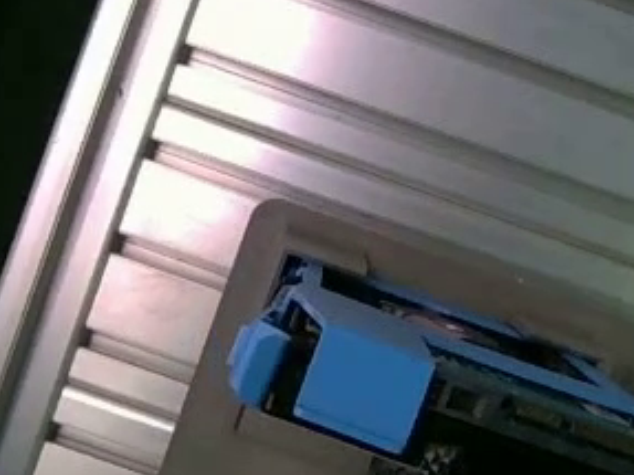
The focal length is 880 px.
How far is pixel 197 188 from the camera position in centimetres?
35.0

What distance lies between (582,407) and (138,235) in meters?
0.198

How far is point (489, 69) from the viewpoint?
342 mm

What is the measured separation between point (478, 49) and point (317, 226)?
9.5 cm

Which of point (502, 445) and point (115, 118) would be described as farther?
point (115, 118)

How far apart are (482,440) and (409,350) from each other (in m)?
0.026

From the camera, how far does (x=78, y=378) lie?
359 millimetres

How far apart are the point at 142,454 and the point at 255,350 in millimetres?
189

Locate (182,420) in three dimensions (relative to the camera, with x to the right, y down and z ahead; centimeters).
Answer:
(-5.2, 7.1, 34.9)

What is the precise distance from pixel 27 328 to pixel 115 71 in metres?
0.108

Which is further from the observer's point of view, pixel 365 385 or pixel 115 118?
pixel 115 118

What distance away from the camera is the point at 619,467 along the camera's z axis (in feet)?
0.648

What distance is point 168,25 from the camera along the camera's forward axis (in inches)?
13.54

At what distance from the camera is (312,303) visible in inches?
8.34

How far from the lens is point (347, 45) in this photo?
343 millimetres

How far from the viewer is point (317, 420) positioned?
0.192 metres

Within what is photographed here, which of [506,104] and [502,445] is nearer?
[502,445]

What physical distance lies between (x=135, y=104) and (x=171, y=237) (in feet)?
0.178

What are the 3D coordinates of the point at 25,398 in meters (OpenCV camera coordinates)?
(-0.115, 0.063, 0.358)

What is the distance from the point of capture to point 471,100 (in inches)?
13.51

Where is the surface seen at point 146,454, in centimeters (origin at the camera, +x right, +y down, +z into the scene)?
(-6.7, 8.5, 35.8)
